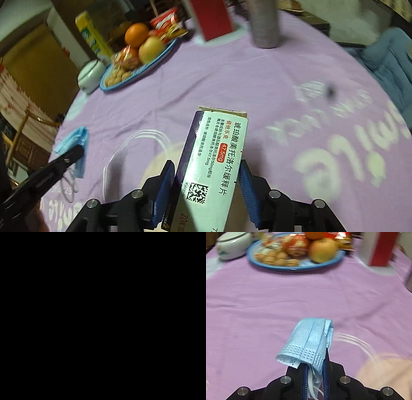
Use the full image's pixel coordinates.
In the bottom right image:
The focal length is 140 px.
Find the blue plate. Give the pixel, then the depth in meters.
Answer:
(275,266), 0.323 meters

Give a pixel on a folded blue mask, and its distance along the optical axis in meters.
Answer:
(309,341), 0.102 meters

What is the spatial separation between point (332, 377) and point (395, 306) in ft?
0.95

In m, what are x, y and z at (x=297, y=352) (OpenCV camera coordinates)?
(-0.008, 0.025, 0.093)

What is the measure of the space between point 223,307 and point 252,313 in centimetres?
8.1

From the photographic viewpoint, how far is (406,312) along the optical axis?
276mm

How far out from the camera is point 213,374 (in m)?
0.17

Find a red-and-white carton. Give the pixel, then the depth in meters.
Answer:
[379, 242], 0.331 meters

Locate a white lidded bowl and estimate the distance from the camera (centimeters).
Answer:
(233, 244), 35.7 centimeters

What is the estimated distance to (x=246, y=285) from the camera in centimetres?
31.0

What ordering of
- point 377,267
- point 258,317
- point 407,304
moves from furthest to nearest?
point 377,267
point 407,304
point 258,317

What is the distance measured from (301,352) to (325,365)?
19 mm

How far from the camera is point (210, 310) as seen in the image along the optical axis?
9.99 inches

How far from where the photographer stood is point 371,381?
17.9cm

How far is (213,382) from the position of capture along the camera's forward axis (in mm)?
163

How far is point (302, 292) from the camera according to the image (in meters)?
0.30

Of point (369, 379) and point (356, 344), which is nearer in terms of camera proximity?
point (369, 379)

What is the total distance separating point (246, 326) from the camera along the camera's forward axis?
0.23 metres

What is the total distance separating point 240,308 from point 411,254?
1686 mm

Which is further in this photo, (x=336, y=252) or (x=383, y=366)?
(x=336, y=252)

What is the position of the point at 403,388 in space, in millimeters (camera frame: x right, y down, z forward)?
(155, 119, 166)

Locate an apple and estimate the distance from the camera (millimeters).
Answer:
(322,250), 341 millimeters
